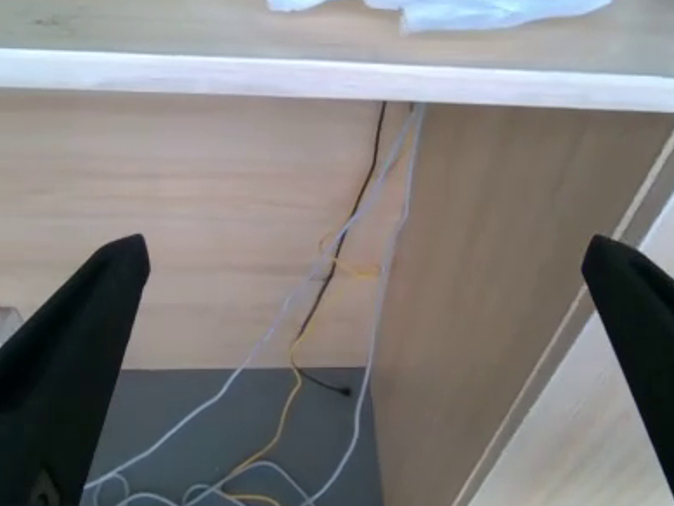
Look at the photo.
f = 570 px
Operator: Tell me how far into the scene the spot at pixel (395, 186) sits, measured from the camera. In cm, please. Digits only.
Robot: 89.3
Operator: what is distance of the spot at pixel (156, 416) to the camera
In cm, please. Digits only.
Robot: 113.9
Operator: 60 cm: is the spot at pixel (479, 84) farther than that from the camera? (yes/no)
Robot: no
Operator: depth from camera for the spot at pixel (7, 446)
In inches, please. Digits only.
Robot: 2.9
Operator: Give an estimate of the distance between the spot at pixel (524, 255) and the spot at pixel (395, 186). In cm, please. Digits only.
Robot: 41.3
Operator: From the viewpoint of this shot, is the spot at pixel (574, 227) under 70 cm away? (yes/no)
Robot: yes
